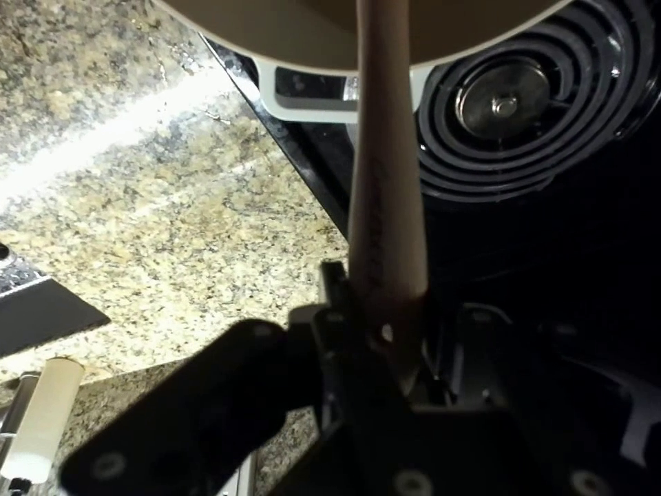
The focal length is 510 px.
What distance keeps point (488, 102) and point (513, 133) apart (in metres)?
0.037

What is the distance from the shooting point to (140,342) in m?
0.748

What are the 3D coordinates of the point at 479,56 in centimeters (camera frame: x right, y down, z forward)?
(9.8, -12.8, 34.5)

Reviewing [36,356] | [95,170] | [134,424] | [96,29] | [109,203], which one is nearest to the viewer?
[134,424]

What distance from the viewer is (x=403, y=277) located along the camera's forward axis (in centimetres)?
15.0

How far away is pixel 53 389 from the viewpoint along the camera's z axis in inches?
30.26

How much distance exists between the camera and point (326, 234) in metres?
0.569

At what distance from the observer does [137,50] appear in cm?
40.2

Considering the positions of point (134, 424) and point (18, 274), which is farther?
point (18, 274)

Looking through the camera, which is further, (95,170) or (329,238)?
(329,238)

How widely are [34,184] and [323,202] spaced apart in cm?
31.3

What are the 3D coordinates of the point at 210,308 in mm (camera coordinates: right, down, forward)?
(-165, 84, 680)

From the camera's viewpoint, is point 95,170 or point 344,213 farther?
point 95,170

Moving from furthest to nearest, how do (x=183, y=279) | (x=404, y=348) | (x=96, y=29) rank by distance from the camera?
(x=183, y=279), (x=96, y=29), (x=404, y=348)

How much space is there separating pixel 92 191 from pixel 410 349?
18.44 inches

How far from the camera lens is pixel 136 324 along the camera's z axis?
71.1 cm

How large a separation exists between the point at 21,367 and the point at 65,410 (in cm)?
12.3

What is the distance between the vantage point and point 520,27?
0.730 feet

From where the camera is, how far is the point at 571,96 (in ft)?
1.216

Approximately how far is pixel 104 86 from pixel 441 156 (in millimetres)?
291

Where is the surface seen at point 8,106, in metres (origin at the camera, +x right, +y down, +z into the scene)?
(-0.292, -0.129, 0.438)

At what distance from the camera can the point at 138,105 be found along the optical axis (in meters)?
0.440

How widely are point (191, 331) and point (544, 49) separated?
1.869 ft
